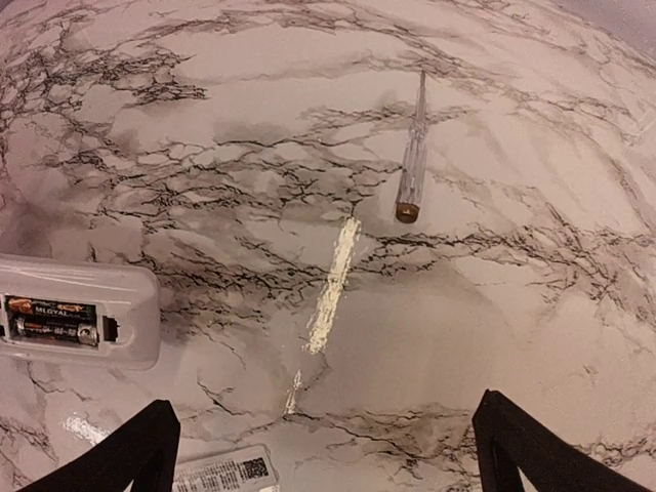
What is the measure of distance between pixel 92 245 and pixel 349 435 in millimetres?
192

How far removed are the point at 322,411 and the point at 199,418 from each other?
2.57 inches

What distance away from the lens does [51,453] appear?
0.148 metres

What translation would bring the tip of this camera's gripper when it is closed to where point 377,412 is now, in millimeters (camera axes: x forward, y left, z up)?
(73, -27, -36)

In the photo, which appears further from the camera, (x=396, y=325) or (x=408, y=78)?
(x=408, y=78)

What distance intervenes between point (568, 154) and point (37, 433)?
42.9 cm

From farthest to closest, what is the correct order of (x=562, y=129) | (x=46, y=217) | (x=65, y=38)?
(x=65, y=38)
(x=562, y=129)
(x=46, y=217)

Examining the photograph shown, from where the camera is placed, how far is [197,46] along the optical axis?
0.850 feet

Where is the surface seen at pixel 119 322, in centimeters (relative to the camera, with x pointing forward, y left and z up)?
(13.0, 8.4, -3.3)

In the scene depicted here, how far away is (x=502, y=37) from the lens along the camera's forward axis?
0.273 meters

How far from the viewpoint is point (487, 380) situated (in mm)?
171

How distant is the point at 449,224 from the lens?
7.98 inches

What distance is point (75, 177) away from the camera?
21.5 cm

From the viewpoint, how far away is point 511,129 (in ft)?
0.757

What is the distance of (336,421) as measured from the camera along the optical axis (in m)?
0.165

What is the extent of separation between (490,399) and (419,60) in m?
0.256

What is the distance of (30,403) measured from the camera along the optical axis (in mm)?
158

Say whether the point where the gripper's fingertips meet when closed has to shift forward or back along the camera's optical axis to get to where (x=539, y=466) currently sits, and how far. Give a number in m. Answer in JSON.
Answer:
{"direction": "back", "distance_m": 0.036}

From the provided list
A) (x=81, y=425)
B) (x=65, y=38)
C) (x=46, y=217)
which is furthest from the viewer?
(x=65, y=38)

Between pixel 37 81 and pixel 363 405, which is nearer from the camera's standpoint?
pixel 363 405

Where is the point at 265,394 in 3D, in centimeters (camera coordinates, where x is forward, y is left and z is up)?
(17.0, 2.8, -7.7)

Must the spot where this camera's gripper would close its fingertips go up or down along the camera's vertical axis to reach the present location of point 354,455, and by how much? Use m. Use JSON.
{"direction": "down", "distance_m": 0.057}

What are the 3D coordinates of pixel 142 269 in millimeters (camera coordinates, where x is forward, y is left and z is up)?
(139, 76, -11)

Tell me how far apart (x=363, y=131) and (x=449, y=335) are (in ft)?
0.456

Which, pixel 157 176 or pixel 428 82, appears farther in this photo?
pixel 428 82

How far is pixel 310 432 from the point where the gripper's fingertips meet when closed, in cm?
8.3

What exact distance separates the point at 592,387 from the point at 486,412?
0.507ft
